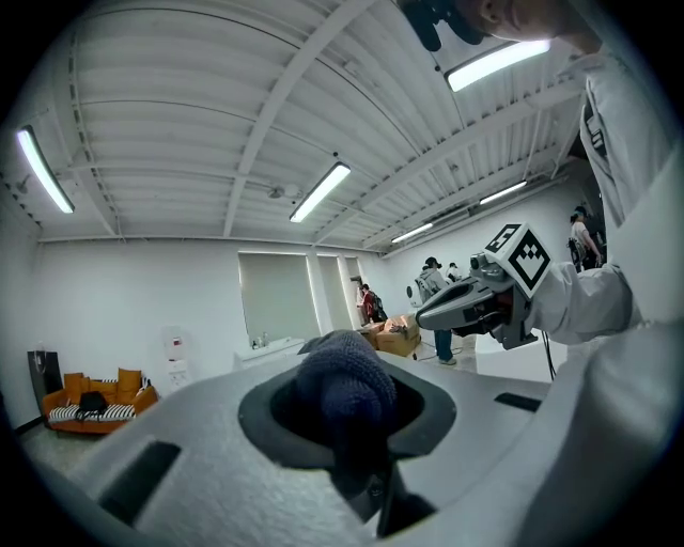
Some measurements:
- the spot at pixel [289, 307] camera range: 3.0 m
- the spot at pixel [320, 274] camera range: 3.7 m
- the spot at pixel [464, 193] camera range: 2.7 m
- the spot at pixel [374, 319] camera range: 4.1 m
